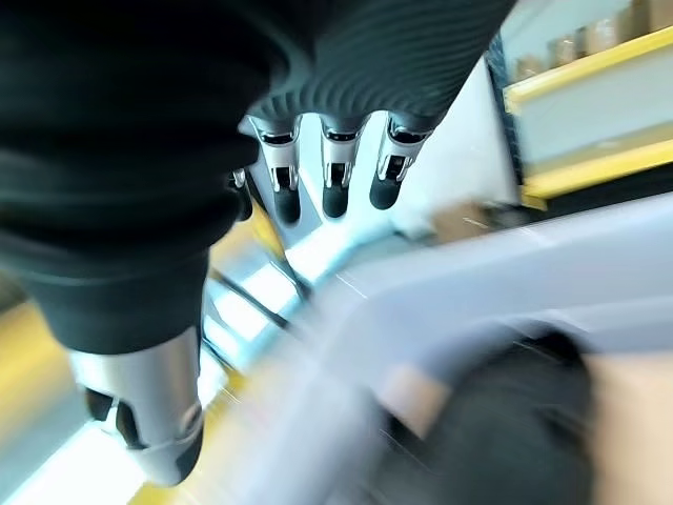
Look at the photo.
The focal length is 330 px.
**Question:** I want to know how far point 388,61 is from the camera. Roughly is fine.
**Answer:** Along the camera's viewing axis, point 388,61 is 3in out.

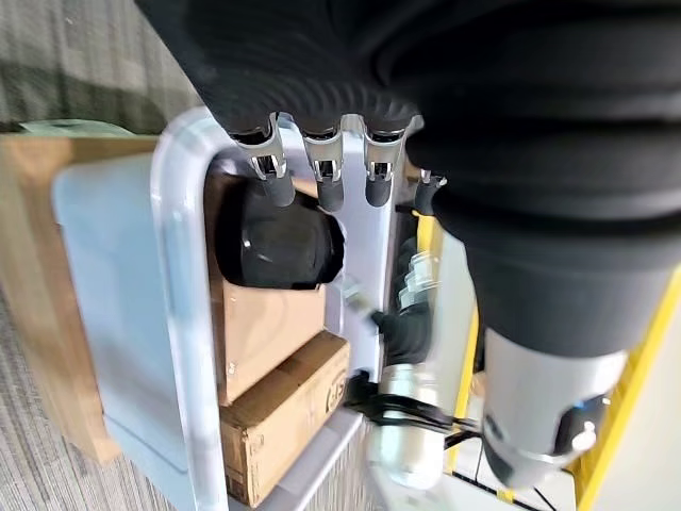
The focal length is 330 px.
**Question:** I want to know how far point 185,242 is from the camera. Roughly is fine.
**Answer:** Along the camera's viewing axis, point 185,242 is 8in out.

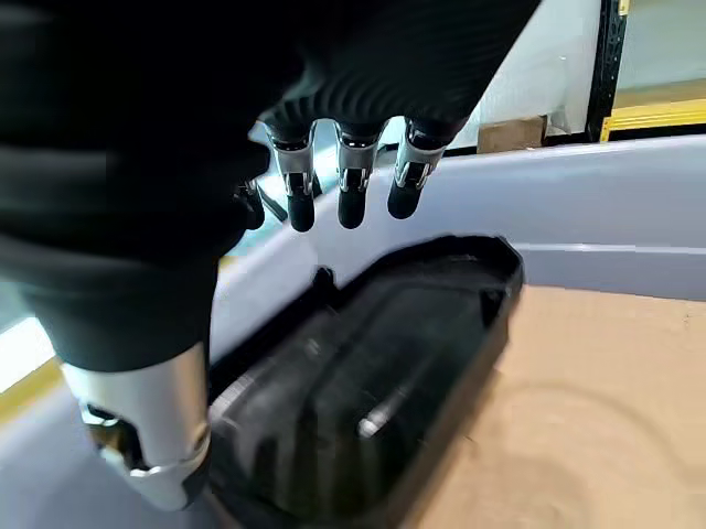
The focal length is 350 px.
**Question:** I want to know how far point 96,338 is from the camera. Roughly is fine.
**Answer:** Along the camera's viewing axis, point 96,338 is 2in out.

